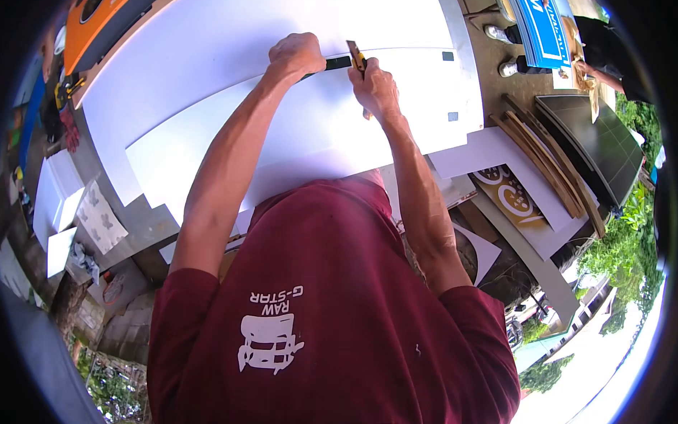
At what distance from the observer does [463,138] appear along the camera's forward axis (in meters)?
0.49

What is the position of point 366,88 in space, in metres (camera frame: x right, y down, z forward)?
(0.046, -0.201, 0.317)

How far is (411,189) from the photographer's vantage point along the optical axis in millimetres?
333

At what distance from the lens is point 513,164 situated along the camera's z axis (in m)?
1.03

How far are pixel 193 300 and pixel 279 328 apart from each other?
8.6cm

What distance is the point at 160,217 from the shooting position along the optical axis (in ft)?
1.67

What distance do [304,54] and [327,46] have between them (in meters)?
0.16

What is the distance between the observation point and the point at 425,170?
12.85 inches

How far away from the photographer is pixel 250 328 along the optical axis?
0.590ft

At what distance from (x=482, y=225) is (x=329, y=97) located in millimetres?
1008

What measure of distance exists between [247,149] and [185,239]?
13.1 cm

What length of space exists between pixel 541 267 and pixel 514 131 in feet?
3.05

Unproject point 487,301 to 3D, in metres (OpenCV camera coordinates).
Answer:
(0.204, 0.120, 0.234)

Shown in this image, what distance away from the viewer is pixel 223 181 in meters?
0.23

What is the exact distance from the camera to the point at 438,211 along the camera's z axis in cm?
32.2

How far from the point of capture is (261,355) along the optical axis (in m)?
0.16

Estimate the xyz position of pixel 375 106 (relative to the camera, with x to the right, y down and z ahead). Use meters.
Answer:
(0.058, -0.165, 0.318)

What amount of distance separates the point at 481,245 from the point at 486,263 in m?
0.11
